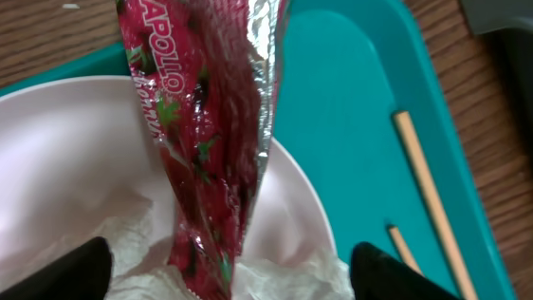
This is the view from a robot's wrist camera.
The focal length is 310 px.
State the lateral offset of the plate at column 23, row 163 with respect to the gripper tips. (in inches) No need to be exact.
Left: 3 inches.
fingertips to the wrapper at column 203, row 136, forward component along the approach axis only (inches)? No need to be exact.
1 inch.
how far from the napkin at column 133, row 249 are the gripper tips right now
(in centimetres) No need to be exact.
5 centimetres.
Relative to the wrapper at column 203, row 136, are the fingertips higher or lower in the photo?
In the photo, the fingertips appear lower than the wrapper at column 203, row 136.
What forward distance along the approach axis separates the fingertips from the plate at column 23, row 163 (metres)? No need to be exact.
0.04 metres.
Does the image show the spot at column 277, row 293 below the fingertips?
Yes.
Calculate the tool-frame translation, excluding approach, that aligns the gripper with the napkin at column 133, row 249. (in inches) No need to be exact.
Move 2 inches to the left and 1 inch down.
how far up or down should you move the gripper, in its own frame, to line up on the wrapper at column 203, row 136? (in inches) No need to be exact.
Go 1 inch up.
